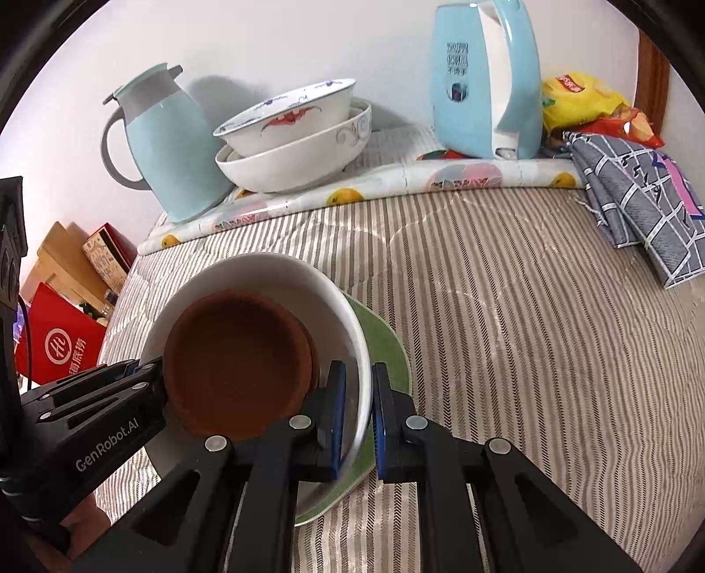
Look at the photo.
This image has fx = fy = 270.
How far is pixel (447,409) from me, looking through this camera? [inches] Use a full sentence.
Pixel (447,409) has a depth from the camera of 6.0 inches.

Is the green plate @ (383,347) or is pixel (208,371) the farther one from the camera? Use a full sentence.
For the green plate @ (383,347) versus pixel (208,371), the deeper object is the green plate @ (383,347).

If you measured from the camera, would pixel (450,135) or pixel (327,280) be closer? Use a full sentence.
Checking pixel (450,135) against pixel (327,280), the one with less depth is pixel (327,280).

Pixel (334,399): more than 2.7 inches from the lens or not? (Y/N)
Y.

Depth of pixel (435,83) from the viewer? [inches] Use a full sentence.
Pixel (435,83) lies at roughly 9.3 inches from the camera.

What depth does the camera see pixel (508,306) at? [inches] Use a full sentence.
Pixel (508,306) is at a depth of 7.0 inches.

